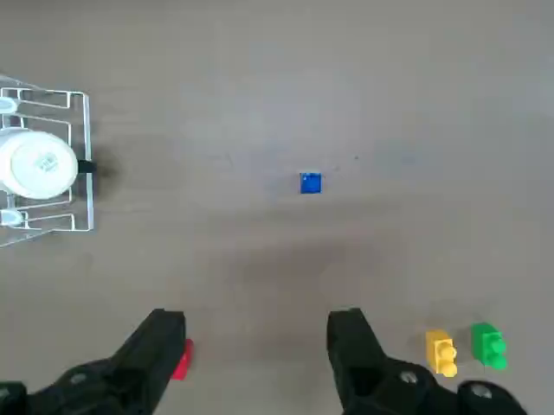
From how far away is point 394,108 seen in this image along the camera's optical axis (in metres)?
0.555

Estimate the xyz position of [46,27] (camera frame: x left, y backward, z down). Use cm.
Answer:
(36.9, -52.6, -29.2)

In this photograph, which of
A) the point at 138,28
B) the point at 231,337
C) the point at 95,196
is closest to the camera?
the point at 138,28

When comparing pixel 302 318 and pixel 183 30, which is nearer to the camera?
pixel 183 30

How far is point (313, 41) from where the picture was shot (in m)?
0.538

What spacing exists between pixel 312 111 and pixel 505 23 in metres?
0.348

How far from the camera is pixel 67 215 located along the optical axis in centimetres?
56.5

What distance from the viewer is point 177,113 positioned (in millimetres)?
549

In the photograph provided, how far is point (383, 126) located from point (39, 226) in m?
0.609

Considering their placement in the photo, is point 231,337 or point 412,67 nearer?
point 412,67

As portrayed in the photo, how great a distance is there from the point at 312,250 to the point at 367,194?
135 millimetres

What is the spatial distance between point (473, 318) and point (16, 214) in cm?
77.4

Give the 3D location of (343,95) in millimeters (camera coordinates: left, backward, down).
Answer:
(-105, -550, -191)

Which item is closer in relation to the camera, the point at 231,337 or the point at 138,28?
the point at 138,28

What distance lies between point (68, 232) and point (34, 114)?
7.88 inches

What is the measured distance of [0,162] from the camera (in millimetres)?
401

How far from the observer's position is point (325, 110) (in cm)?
55.3

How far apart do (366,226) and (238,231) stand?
222 mm

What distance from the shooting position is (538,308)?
24.28 inches

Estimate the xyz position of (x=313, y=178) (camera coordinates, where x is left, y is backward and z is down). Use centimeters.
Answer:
(-5.2, -51.5, -5.0)

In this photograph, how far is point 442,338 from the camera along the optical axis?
598 millimetres

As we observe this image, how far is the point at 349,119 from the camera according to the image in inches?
21.87

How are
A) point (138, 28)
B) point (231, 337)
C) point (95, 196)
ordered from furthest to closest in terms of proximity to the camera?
point (231, 337) → point (95, 196) → point (138, 28)
